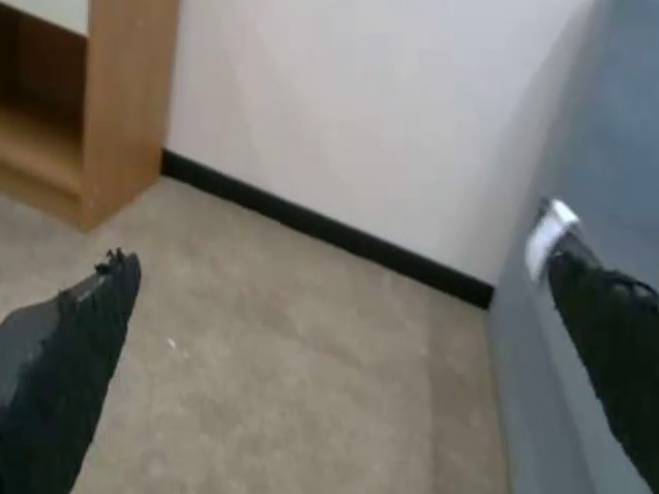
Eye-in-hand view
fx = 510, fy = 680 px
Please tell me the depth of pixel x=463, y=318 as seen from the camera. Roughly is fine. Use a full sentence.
Seen from the camera, pixel x=463, y=318 lies at a depth of 1.14 meters.
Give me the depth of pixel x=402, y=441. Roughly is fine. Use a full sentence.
Pixel x=402, y=441 lies at roughly 0.78 meters from the camera.
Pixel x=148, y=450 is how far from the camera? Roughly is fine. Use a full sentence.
Pixel x=148, y=450 lies at roughly 0.62 meters from the camera.
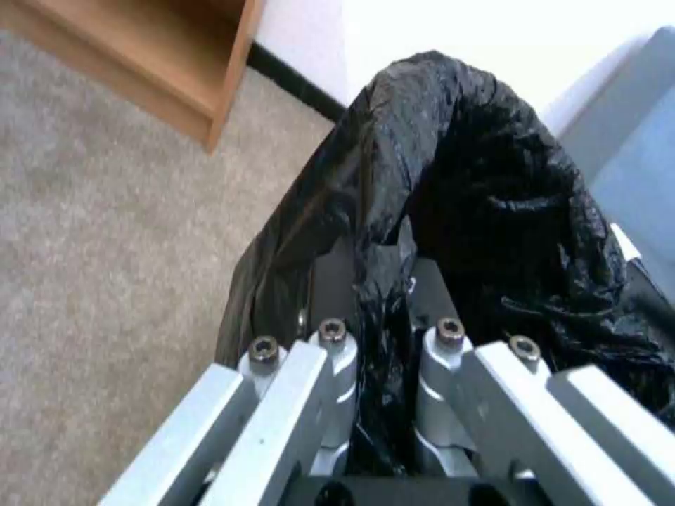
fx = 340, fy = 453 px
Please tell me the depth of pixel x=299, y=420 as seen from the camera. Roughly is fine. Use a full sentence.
Seen from the camera, pixel x=299, y=420 lies at a depth of 0.07 meters.
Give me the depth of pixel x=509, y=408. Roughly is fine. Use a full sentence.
Pixel x=509, y=408 lies at roughly 0.07 meters from the camera.
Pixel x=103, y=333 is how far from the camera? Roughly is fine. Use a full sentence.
Pixel x=103, y=333 lies at roughly 0.39 meters from the camera.
